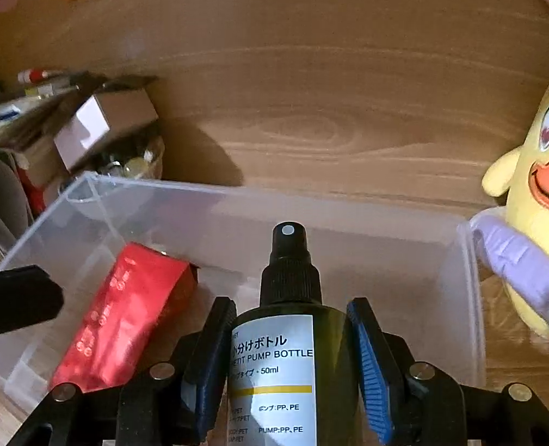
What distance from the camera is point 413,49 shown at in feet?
0.675

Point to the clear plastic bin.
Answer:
[464,298]

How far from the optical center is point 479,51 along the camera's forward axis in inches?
7.37

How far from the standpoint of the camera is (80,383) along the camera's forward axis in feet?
0.563

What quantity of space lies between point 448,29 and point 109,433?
279 millimetres

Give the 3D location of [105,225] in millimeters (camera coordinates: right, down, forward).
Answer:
(-138, 2, 250)

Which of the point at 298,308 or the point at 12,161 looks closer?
the point at 298,308

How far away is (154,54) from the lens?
0.262 m

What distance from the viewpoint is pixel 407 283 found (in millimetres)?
197

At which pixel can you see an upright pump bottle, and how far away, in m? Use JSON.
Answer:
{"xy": [289, 387], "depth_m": 0.080}

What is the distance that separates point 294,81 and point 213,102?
3.04 inches

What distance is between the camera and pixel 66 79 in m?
0.268

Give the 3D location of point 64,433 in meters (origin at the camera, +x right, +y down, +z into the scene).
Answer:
(-0.047, 0.046, 0.052)

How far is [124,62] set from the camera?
27.4 cm

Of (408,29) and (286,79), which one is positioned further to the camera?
(286,79)

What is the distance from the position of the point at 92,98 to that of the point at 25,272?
0.169 m

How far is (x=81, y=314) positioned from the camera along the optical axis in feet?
0.709

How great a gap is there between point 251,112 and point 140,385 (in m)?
0.248

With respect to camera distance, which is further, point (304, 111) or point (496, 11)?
point (304, 111)
